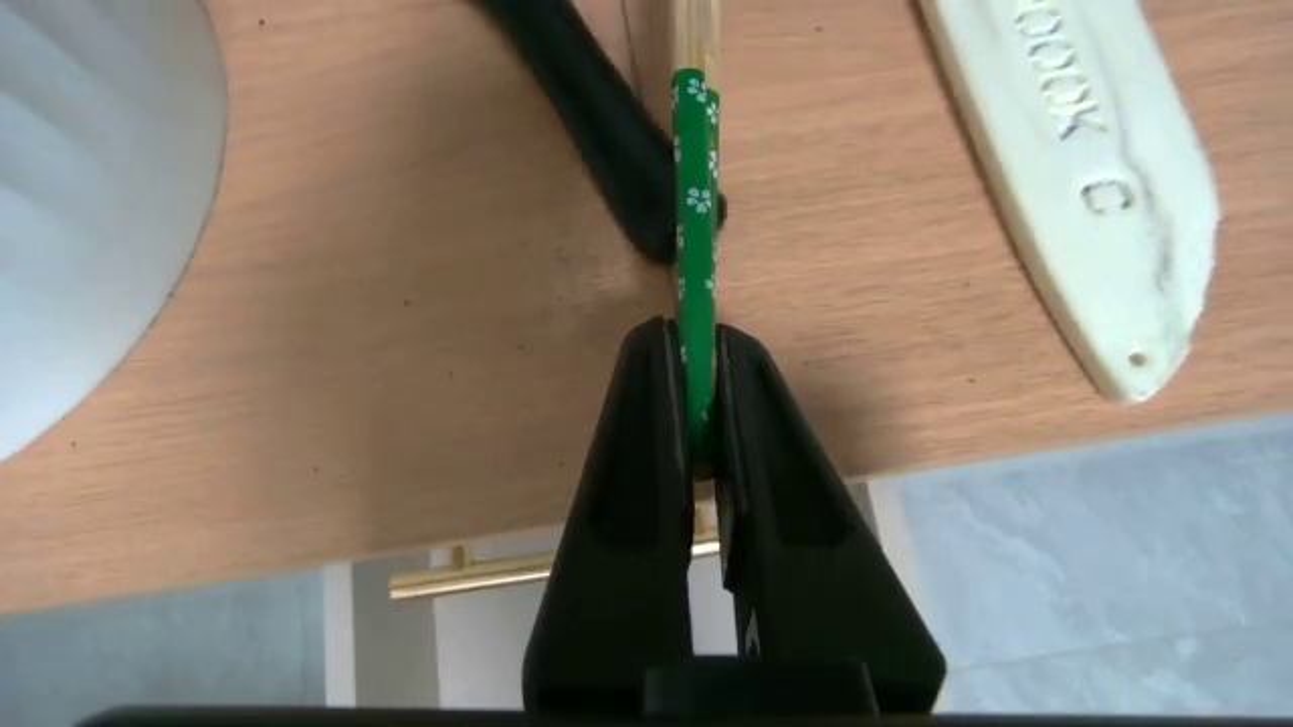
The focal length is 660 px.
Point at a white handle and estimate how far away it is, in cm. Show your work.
Position in the image: (1069, 182)
Endpoints: (1001, 213), (1197, 132)
Apparent size = √((1197 - 1001)² + (213 - 132)²) = 212 px
Actual size ≈ 4.5 cm
Distance from the camera = focal length × actual size / apparent size = 660 × 4.5 / 212 = 14.0 cm
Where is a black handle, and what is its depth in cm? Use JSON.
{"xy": [586, 140], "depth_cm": 15.5}
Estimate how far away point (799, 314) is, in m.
0.150
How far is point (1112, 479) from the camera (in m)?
0.861
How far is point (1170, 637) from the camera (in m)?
0.816
